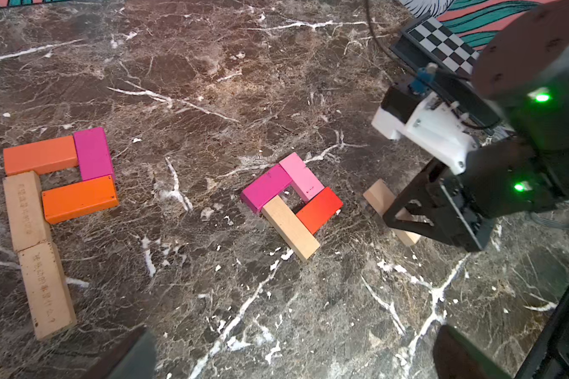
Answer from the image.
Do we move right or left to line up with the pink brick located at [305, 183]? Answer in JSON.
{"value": "right"}
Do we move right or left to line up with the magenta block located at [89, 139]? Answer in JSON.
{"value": "left"}
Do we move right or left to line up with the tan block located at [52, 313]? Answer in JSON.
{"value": "left"}
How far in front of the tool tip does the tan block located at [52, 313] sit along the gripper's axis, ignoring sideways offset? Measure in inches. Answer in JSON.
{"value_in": 4.1}
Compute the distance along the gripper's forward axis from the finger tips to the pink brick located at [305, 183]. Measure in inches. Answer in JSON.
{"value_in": 10.2}
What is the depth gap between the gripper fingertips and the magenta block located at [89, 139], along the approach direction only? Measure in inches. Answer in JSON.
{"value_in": 9.4}
